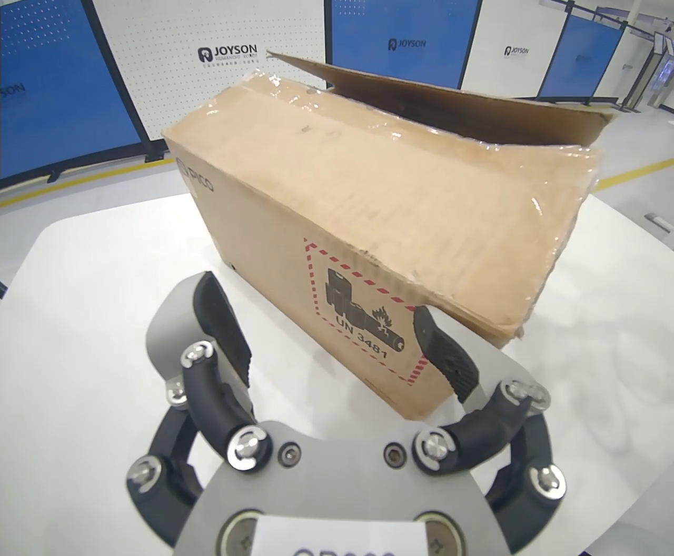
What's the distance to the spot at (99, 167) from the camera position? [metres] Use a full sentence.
From where the picture was taken, the spot at (99, 167) is about 1.8 metres away.

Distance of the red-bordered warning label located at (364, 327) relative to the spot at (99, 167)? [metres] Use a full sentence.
Between the spot at (99, 167) and the red-bordered warning label located at (364, 327), the distance is 2.7 metres.

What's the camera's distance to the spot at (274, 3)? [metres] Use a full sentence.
Seen from the camera, the spot at (274, 3) lies at a depth of 1.6 metres.

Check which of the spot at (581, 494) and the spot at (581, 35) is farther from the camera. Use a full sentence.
Of the pair the spot at (581, 494) and the spot at (581, 35), the one farther out is the spot at (581, 35).

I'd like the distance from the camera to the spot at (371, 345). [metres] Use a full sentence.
The estimated depth of the spot at (371, 345) from the camera is 0.2 metres.

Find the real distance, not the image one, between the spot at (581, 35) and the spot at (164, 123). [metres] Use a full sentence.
The spot at (164, 123) lies at a distance from the spot at (581, 35) of about 4.5 metres.

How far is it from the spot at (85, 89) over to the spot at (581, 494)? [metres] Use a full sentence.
The estimated distance from the spot at (581, 494) to the spot at (85, 89) is 2.7 metres.

